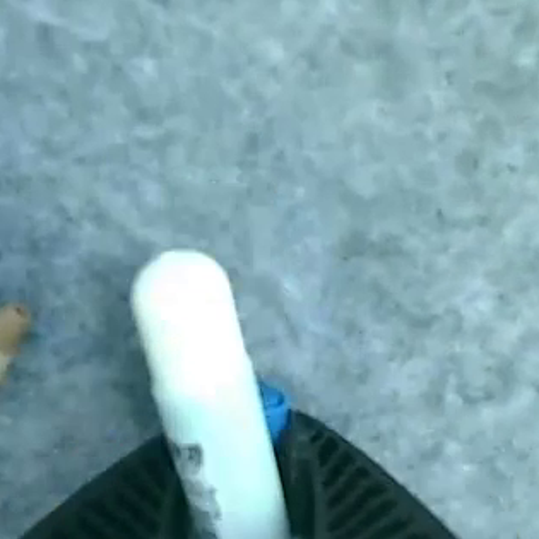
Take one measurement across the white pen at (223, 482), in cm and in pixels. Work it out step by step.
Actual span ≈ 1.3 cm
Edges: (185, 494), (275, 467)
Span in the image = sqrt((275 - 185)^2 + (494 - 467)^2) = 94 px
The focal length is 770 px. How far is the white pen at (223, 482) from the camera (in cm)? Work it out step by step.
Depth = focal length * actual span / span in the image = 770 * 1.3 / 94 = 10.6 cm
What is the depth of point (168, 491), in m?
0.10
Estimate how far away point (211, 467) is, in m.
0.10
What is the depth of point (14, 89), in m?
0.10
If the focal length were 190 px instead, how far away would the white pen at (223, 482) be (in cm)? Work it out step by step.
Depth = focal length * actual span / span in the image = 190 * 1.3 / 94 = 2.6 cm
